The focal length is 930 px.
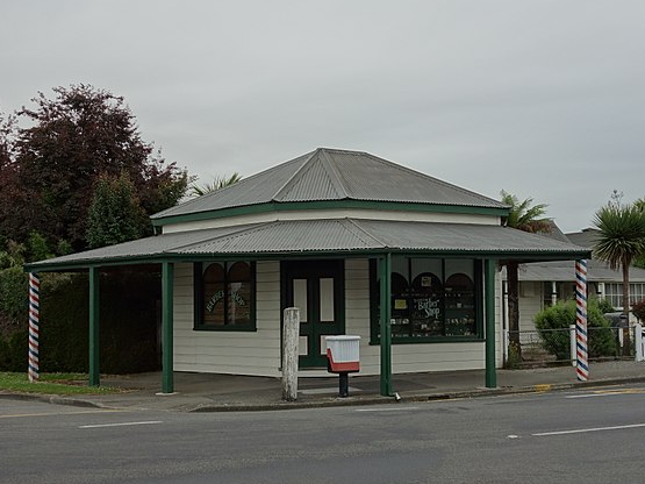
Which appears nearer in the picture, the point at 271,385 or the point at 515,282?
the point at 271,385

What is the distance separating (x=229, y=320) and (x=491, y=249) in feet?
22.5

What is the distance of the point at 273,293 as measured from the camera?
21351mm

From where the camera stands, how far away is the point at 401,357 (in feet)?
70.1

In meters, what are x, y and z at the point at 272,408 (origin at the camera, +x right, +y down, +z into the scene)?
(-0.87, 2.90, 16.19)

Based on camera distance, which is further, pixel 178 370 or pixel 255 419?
pixel 178 370

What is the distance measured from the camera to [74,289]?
2323 centimetres

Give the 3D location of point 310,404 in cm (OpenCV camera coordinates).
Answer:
(-21, 290, 1663)

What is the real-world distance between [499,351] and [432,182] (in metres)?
4.82

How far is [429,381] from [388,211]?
4.40m

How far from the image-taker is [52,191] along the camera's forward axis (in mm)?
30506

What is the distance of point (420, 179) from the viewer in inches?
974

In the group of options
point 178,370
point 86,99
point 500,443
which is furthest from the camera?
point 86,99

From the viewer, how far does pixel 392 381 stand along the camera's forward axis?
1954 centimetres

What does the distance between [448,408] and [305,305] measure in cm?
674

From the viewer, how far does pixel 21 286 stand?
23.8 metres

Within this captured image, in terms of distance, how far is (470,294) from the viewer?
73.3 ft

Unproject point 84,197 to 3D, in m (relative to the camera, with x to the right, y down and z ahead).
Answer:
(-7.68, -1.44, 30.29)

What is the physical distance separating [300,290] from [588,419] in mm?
9349

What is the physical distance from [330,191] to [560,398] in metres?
7.97

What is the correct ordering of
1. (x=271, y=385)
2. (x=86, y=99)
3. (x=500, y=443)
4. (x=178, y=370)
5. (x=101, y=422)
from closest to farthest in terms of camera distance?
(x=500, y=443)
(x=101, y=422)
(x=271, y=385)
(x=178, y=370)
(x=86, y=99)

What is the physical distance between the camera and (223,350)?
2216 cm
